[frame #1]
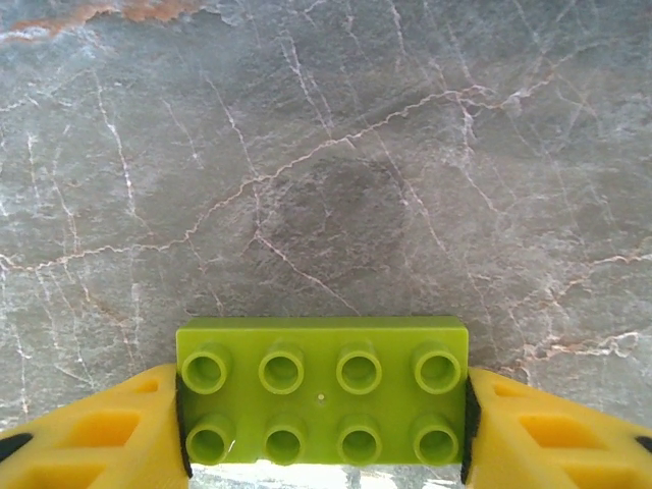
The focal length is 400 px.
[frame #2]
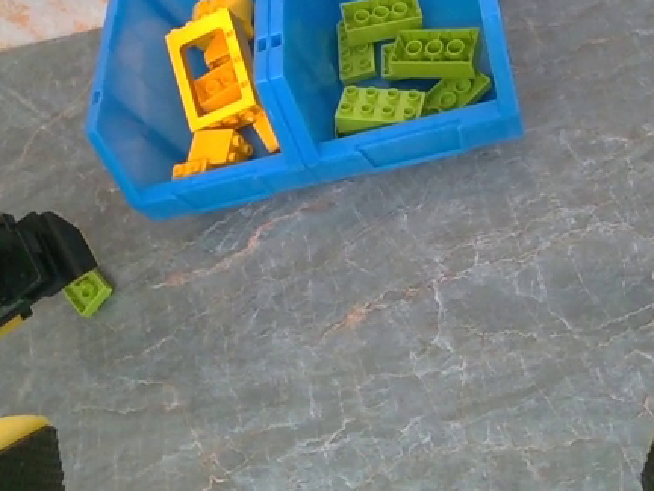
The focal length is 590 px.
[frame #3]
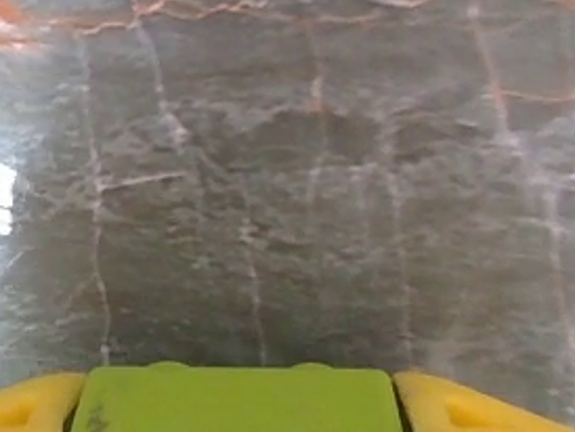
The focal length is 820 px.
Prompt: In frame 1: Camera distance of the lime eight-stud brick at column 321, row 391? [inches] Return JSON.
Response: {"value_in": 3.3}

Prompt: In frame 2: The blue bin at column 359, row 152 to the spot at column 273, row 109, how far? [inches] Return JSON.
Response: {"value_in": 2.6}

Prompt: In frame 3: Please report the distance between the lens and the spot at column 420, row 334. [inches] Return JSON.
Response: {"value_in": 3.8}

